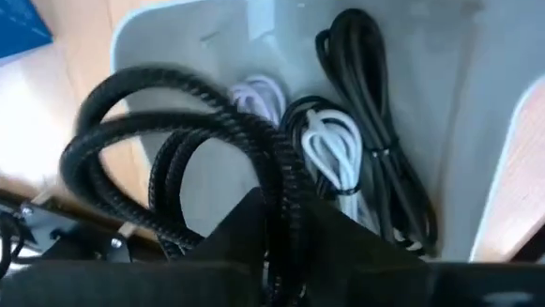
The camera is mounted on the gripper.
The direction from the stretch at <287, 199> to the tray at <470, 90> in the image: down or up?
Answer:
Up
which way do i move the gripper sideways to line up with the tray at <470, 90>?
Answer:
Right
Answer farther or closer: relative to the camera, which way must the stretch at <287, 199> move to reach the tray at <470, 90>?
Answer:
Farther
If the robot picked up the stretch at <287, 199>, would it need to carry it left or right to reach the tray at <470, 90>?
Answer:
Right
